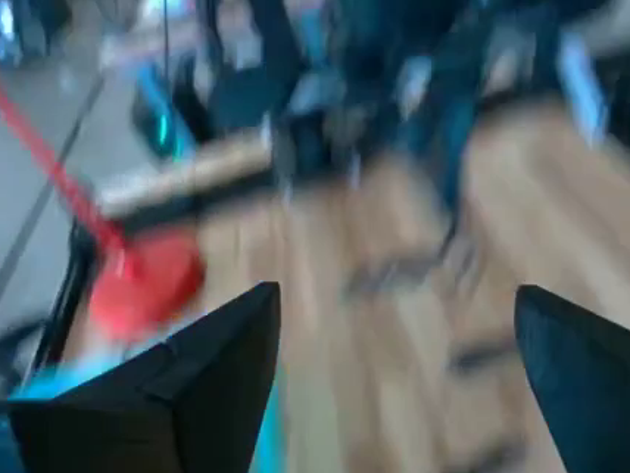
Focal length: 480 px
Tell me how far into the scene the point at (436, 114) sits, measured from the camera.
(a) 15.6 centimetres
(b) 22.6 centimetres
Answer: b
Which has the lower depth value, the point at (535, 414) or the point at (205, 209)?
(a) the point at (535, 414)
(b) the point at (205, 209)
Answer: a
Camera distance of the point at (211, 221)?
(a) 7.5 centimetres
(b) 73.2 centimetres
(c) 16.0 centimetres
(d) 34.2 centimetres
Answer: b
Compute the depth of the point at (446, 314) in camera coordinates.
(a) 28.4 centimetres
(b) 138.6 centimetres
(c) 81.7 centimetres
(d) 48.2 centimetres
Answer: d
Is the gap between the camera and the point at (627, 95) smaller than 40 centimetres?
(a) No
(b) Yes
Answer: a
